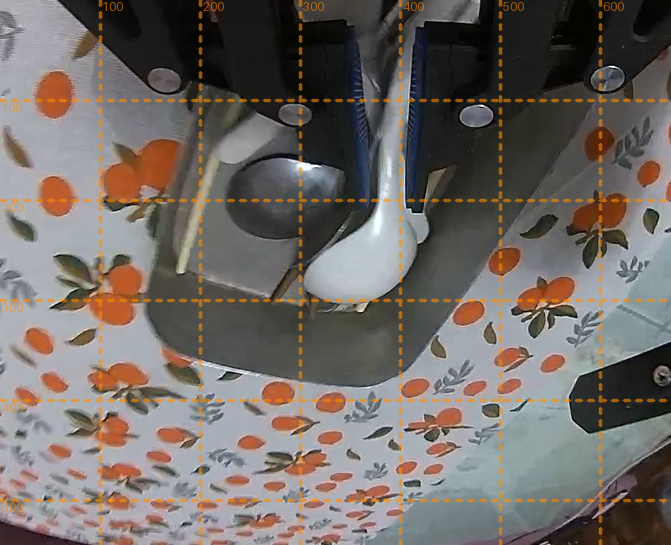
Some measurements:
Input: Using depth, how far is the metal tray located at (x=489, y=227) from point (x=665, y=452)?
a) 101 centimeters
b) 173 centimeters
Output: b) 173 centimeters
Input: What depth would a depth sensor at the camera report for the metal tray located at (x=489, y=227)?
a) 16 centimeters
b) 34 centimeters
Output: a) 16 centimeters
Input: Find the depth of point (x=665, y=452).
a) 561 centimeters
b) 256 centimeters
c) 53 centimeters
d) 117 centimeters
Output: d) 117 centimeters
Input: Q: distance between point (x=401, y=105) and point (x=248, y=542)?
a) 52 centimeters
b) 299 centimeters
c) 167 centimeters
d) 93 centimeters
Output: a) 52 centimeters
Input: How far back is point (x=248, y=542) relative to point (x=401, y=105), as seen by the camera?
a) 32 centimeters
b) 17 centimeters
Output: a) 32 centimeters
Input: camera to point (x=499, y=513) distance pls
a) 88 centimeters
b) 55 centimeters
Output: b) 55 centimeters
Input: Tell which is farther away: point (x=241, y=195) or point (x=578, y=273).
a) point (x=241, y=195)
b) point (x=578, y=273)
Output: b) point (x=578, y=273)
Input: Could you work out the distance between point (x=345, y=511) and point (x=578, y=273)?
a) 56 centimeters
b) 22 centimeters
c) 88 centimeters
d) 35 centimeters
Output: d) 35 centimeters
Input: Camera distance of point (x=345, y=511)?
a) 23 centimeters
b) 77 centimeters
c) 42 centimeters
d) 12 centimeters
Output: c) 42 centimeters
